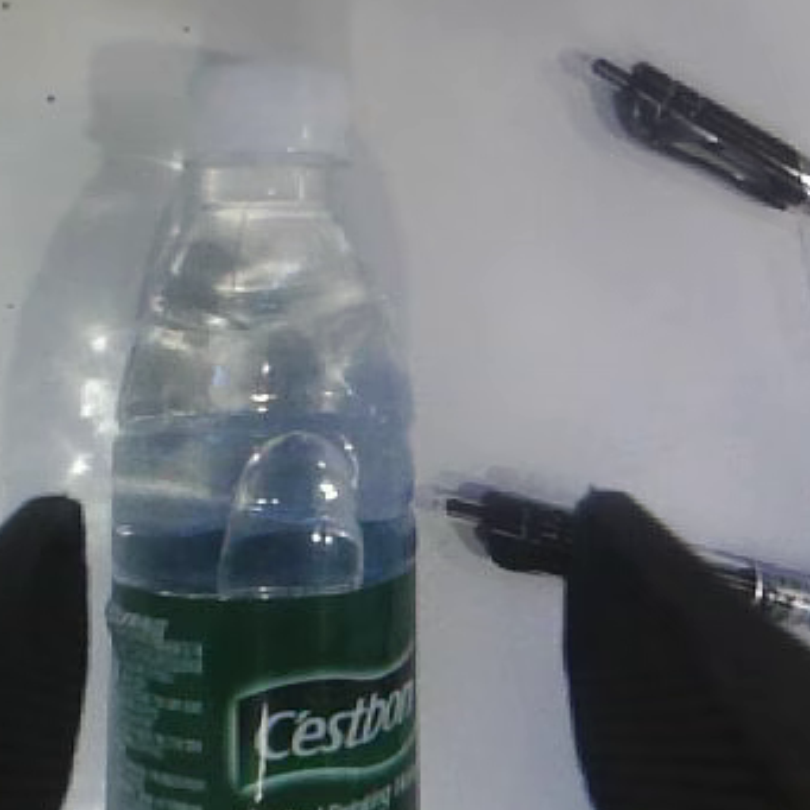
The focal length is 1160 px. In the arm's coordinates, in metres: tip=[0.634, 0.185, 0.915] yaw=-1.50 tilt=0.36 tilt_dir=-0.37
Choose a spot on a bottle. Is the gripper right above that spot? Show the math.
Bottle: at (262, 742)
Spot straight below the gripper: (242, 426)
Error right in the image ≈ 0.003 m
Error up in the image ≈ -0.053 m
Image right, in the arm's axes = (cos(yaw), sin(yaw)) = (cos(-1.50), sin(-1.50)) = (0.071, -0.997)
Image up, in the arm's axes = (-sin(yaw), cos(yaw)) = (0.997, 0.071)
Move = error right × image right + error up × image up = 0.003 × (0.071, -0.997) + (-0.053) × (0.997, 0.071) = (-0.053, -0.007) m
Goal = tip + move = (0.634, 0.185) + (-0.053, -0.007) = (0.581, 0.178) m
Distance to move = √((-0.053)² + (-0.007)²) = 0.053 m
Lined up (within 0.02 m)? 0.053 ≥ 0.02, so no
